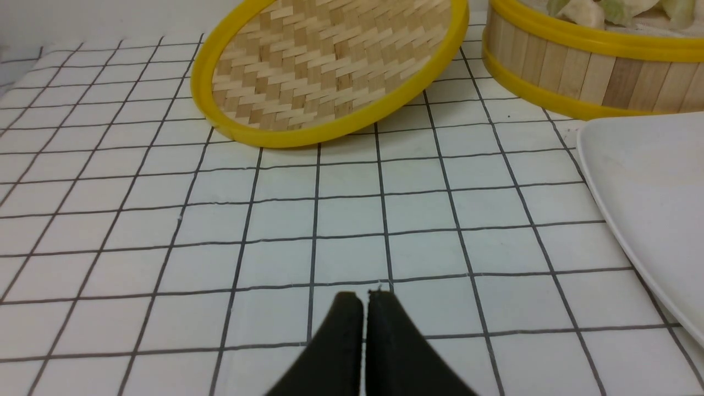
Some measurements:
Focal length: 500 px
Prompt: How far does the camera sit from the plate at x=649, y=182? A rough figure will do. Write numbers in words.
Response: Three hundred forty-seven millimetres

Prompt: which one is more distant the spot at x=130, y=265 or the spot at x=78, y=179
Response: The spot at x=78, y=179

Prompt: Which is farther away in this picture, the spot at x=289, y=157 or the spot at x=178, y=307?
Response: The spot at x=289, y=157

